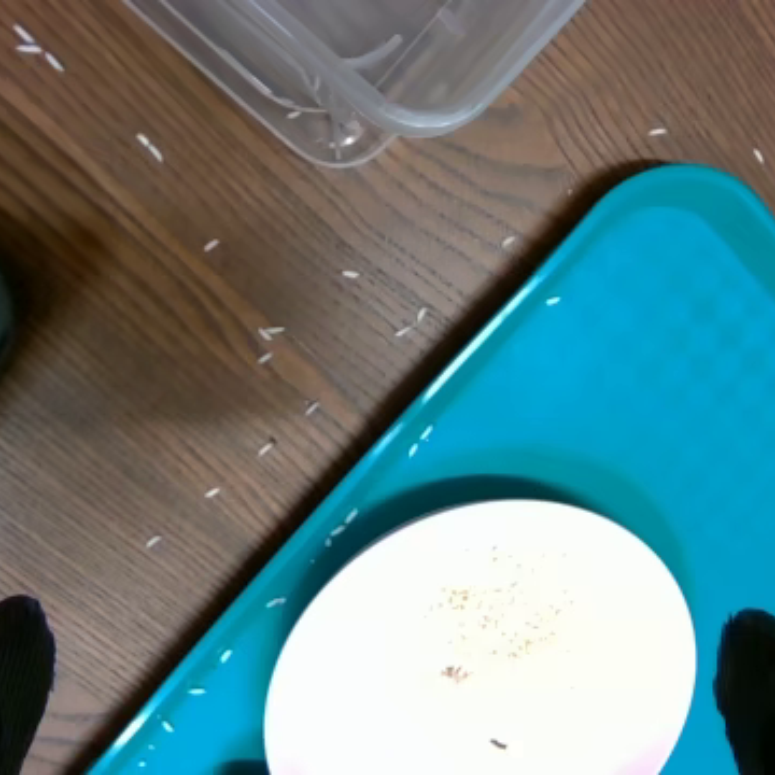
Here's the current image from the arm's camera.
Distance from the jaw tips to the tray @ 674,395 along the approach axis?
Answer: 19.5 cm
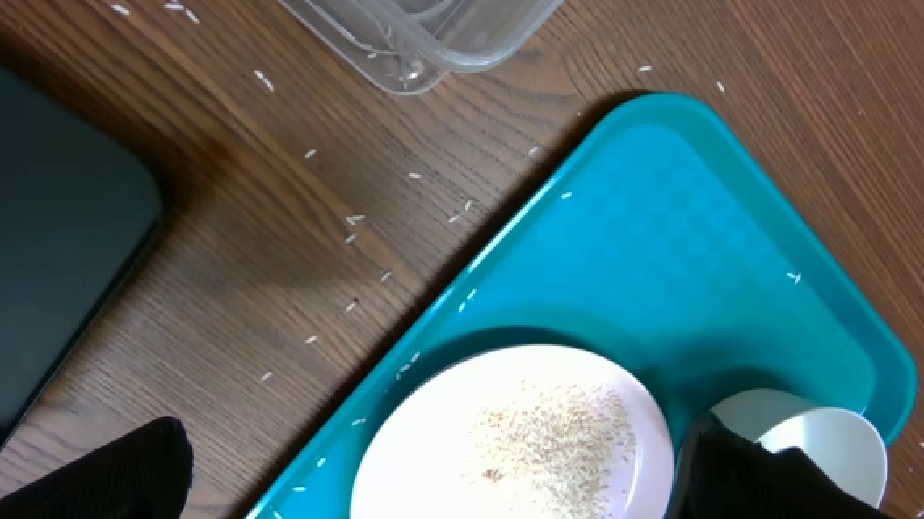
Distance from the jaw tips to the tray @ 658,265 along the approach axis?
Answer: 19.5 cm
